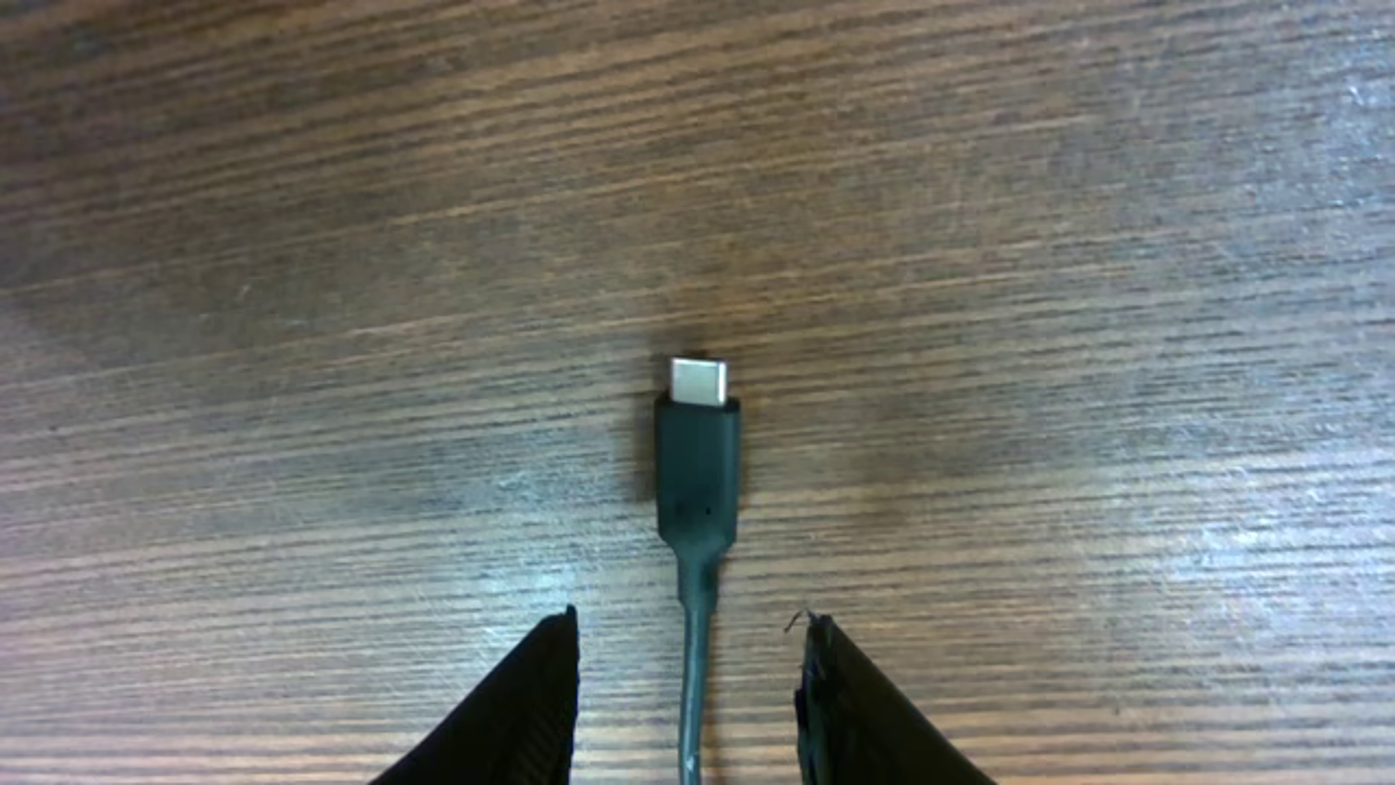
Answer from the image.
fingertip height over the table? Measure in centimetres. 2.1
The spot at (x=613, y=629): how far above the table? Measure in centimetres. 0.0
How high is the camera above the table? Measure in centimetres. 9.6
